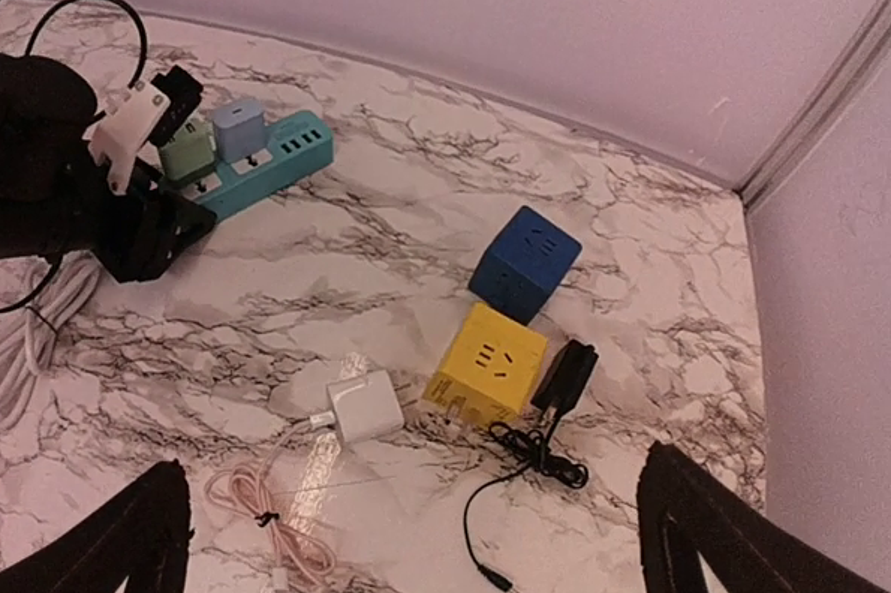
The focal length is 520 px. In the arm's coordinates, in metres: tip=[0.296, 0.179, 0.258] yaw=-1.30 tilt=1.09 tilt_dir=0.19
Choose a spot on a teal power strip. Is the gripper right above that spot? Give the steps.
Teal power strip: at (300, 148)
Where the gripper would land: (349, 541)
Error right in the image ≈ -0.056 m
Error up in the image ≈ 0.304 m
Image right, in the arm's axes = (cos(yaw), sin(yaw)) = (cos(-1.30), sin(-1.30)) = (0.267, -0.964)
Image up, in the arm's axes = (-sin(yaw), cos(yaw)) = (0.964, 0.267)
Move = error right * image right + error up * image up = -0.056 * (0.267, -0.964) + 0.304 * (0.964, 0.267) = (0.278, 0.135) m
Goal = tip + move = (0.296, 0.179) + (0.278, 0.135) = (0.574, 0.314) m
Length of the move = sqrt(0.278^2 + 0.135^2) = 0.309 m
Lined up (within 0.02 m)? 0.309 >= 0.02, so no
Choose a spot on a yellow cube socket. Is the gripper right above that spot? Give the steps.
Yellow cube socket: at (485, 376)
Where the gripper would land: (349, 541)
Error right in the image ≈ 0.079 m
Error up in the image ≈ 0.099 m
Image right, in the arm's axes = (cos(yaw), sin(yaw)) = (cos(-1.30), sin(-1.30)) = (0.267, -0.964)
Image up, in the arm's axes = (-sin(yaw), cos(yaw)) = (0.964, 0.267)
Move = error right * image right + error up * image up = 0.079 * (0.267, -0.964) + 0.099 * (0.964, 0.267) = (0.117, -0.050) m
Goal = tip + move = (0.296, 0.179) + (0.117, -0.050) = (0.413, 0.129) m
Length of the move = sqrt(0.117^2 + (-0.050)^2) = 0.127 m
Lined up (within 0.02 m)? 0.127 >= 0.02, so no
